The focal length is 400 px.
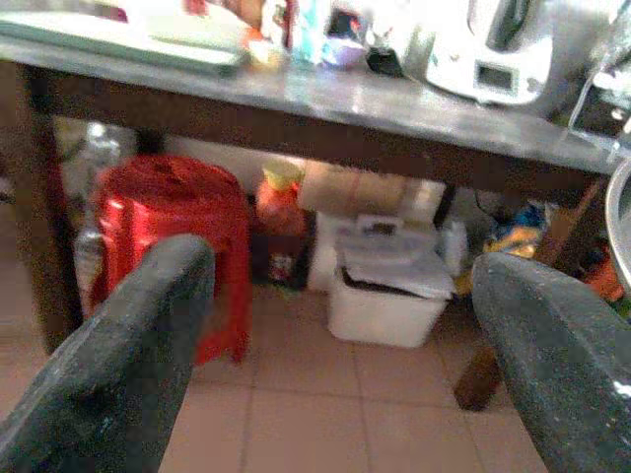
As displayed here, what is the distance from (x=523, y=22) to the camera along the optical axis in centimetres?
90.3

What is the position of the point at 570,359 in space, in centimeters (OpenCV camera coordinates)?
(4.2, 2.1, 6.6)

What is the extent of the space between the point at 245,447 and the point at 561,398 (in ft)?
3.029

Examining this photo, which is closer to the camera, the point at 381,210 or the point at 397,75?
the point at 397,75

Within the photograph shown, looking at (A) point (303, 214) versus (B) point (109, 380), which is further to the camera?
(A) point (303, 214)

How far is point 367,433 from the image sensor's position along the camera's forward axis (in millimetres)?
930

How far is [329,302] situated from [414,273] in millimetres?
245

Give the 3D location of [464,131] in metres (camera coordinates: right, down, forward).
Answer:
(0.224, -0.162, 0.620)

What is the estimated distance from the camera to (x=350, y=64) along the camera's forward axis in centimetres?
101.2

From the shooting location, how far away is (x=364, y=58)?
1.088 m

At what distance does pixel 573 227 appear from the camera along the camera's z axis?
72.5 cm

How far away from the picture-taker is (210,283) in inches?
3.86

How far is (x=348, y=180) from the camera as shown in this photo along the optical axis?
1.136 metres

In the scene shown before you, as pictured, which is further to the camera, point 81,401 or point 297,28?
point 297,28

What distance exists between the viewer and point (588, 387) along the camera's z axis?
62 mm

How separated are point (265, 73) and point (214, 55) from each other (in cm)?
9.6

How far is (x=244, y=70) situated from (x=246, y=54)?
0.050m
